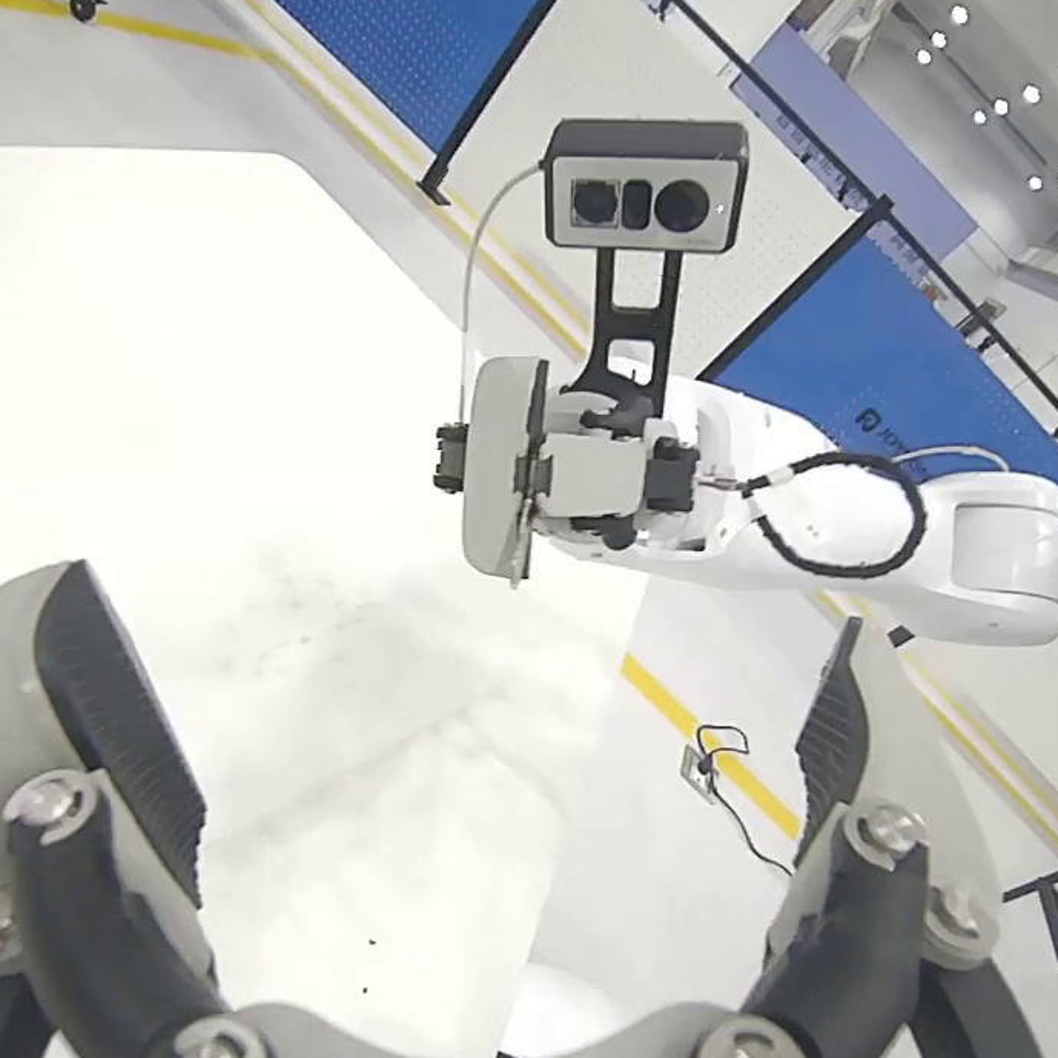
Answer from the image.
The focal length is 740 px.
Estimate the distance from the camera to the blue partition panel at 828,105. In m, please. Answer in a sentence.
From where the picture was taken, the blue partition panel at 828,105 is about 3.875 m away.
